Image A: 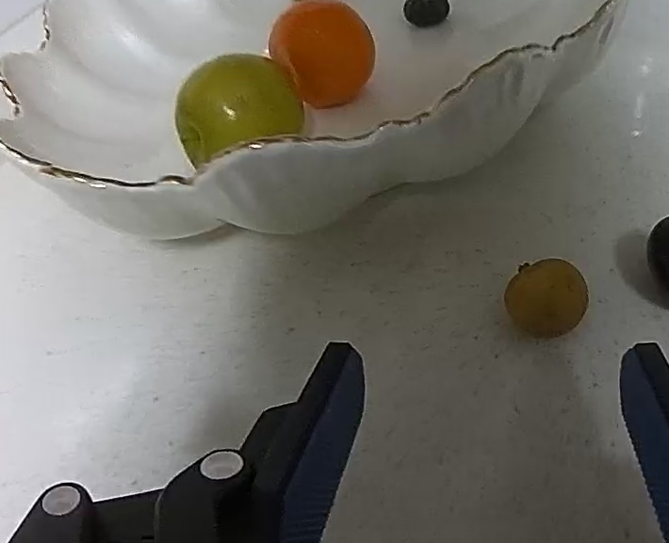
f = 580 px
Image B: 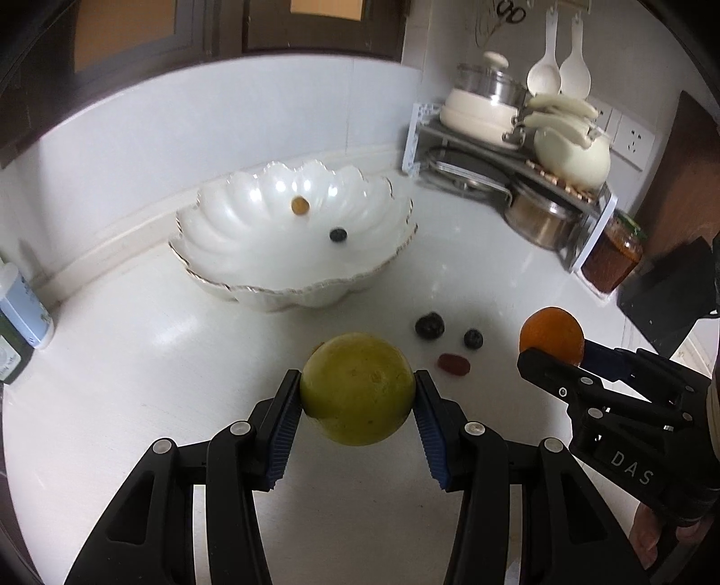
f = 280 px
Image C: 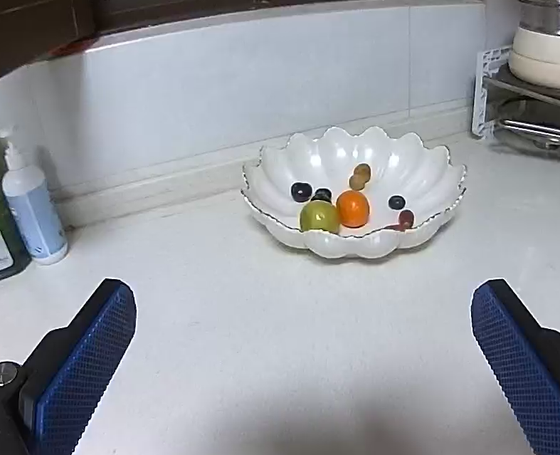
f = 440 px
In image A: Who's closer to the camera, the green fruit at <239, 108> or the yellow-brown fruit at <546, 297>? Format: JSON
{"value": "yellow-brown fruit"}
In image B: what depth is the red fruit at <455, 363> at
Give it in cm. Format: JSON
{"value_cm": 24}
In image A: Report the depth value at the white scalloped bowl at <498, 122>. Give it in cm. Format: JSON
{"value_cm": 16}
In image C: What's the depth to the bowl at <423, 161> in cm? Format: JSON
{"value_cm": 59}
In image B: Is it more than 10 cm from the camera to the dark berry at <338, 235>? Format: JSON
{"value": true}
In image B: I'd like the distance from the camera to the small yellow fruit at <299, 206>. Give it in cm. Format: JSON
{"value_cm": 38}
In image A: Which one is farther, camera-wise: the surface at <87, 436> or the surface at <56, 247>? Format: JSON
{"value": "surface at <56, 247>"}
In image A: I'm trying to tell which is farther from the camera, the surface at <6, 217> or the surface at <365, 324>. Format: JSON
{"value": "surface at <6, 217>"}
